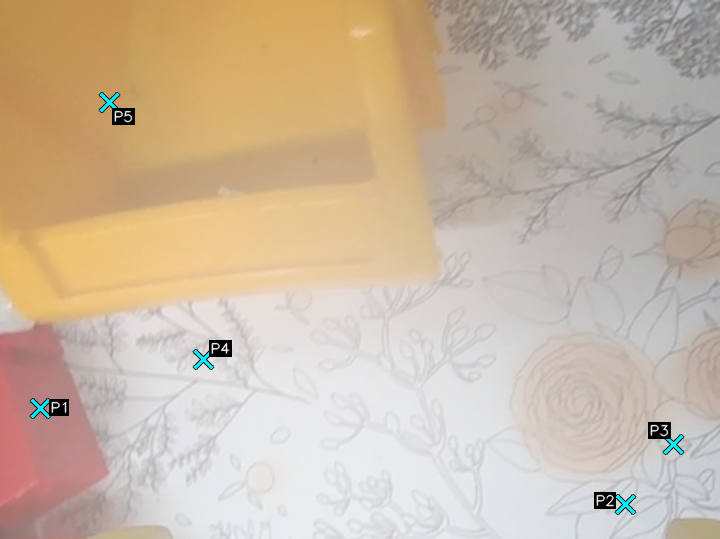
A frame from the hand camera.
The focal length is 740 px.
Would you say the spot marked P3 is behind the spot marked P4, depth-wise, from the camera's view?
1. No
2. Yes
1
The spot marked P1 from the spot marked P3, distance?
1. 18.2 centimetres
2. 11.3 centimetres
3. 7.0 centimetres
1
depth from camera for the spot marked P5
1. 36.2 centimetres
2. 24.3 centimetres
2
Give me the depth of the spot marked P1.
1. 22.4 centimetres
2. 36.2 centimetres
1
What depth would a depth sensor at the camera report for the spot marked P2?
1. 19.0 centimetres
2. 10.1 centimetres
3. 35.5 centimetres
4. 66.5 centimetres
1
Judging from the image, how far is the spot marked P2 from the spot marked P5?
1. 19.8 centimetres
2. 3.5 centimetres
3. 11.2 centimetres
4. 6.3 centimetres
1
